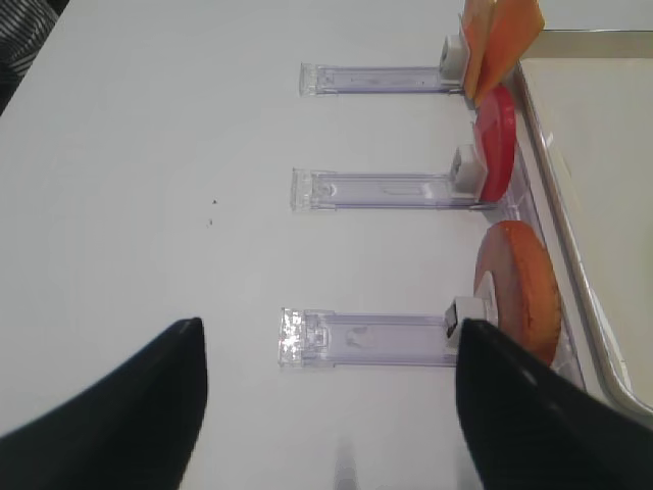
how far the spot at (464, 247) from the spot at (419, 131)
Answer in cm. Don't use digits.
thirteen centimetres
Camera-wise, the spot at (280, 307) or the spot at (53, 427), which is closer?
the spot at (53, 427)
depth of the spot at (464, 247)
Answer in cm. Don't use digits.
thirty-seven centimetres
